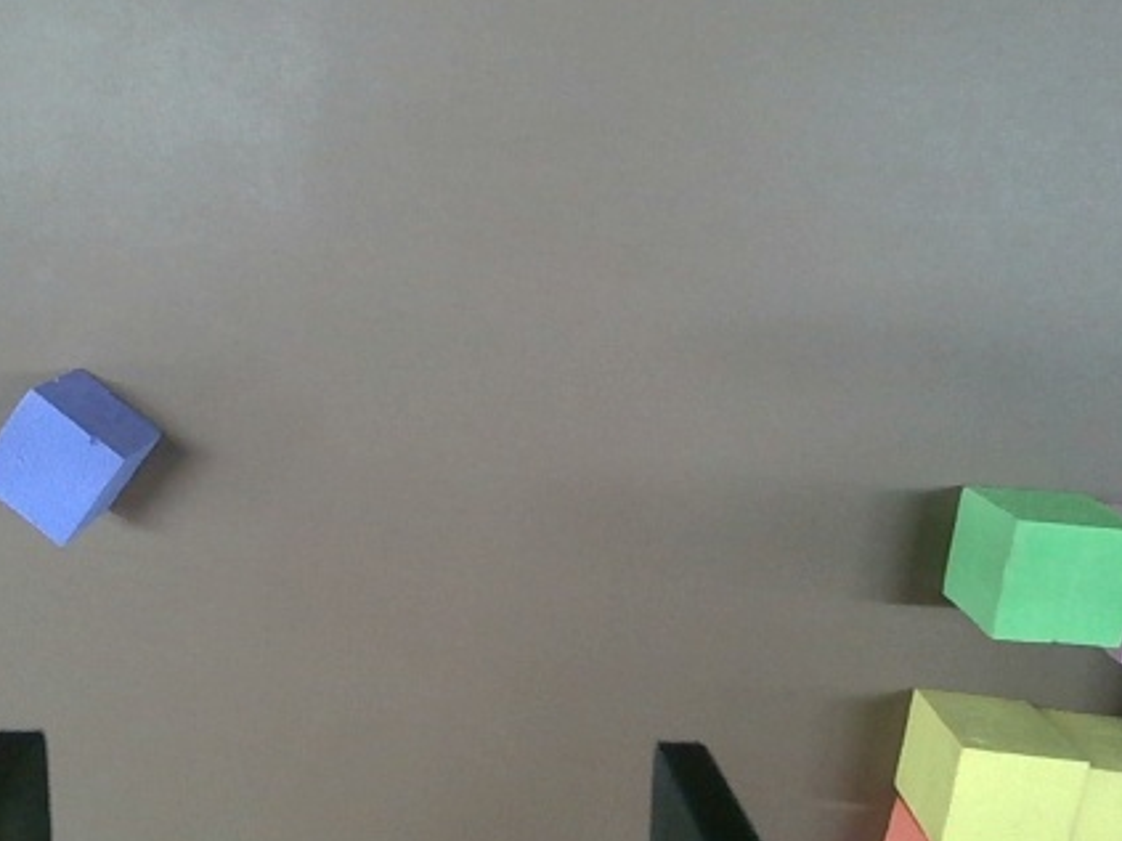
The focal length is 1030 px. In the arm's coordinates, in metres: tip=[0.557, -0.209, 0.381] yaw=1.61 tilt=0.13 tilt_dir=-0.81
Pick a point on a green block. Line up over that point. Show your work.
Green block: at (1049, 566)
Where the gripper would land: (467, 399)
Gap right in the picture ≈ 0.271 m
Gap up in the picture ≈ -0.069 m
Picture right, in the arm's axes = (cos(yaw), sin(yaw)) = (cos(1.61), sin(1.61)) = (-0.039, 0.999)
Picture up, in the arm's axes = (-sin(yaw), cos(yaw)) = (-0.999, -0.039)
Move = gap right * picture right + gap up * picture up = 0.271 * (-0.039, 0.999) + (-0.069) * (-0.999, -0.039) = (0.058, 0.273) m
New position = tip + move = (0.557, -0.209) + (0.058, 0.273) = (0.615, 0.064) m
Length of the move = sqrt(0.058^2 + 0.273^2) = 0.279 m
Lined up before moving (within 0.02 m)? 0.279 >= 0.02, so no
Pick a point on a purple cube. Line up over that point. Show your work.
Purple cube: at (70, 449)
Where the gripper would land: (467, 399)
Gap right in the picture ≈ -0.195 m
Gap up in the picture ≈ -0.016 m
Picture right, in the arm's axes = (cos(yaw), sin(yaw)) = (cos(1.61), sin(1.61)) = (-0.039, 0.999)
Picture up, in the arm's axes = (-sin(yaw), cos(yaw)) = (-0.999, -0.039)
Move = gap right * picture right + gap up * picture up = -0.195 * (-0.039, 0.999) + (-0.016) * (-0.999, -0.039) = (0.024, -0.194) m
New position = tip + move = (0.557, -0.209) + (0.024, -0.194) = (0.581, -0.403) m
Length of the move = sqrt(0.024^2 + (-0.194)^2) = 0.195 m
Lined up before moving (within 0.02 m)? 0.195 >= 0.02, so no
